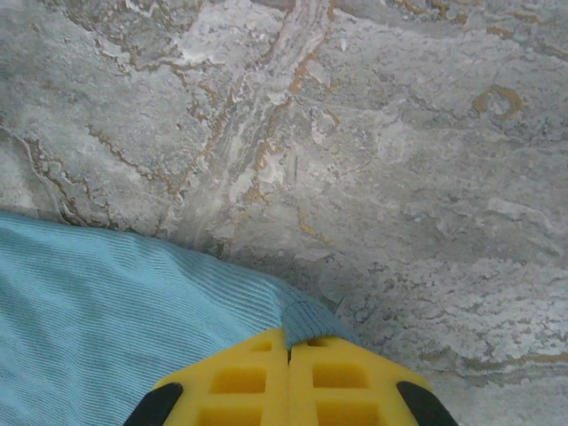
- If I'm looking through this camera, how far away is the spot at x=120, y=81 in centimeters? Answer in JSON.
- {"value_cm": 18.5}
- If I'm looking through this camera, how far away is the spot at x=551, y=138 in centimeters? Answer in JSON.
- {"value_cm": 11.3}
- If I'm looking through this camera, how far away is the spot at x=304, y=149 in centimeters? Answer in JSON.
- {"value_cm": 14.5}
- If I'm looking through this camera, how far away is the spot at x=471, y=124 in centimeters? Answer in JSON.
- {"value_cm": 12.1}
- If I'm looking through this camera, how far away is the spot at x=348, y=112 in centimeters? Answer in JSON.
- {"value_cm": 13.8}
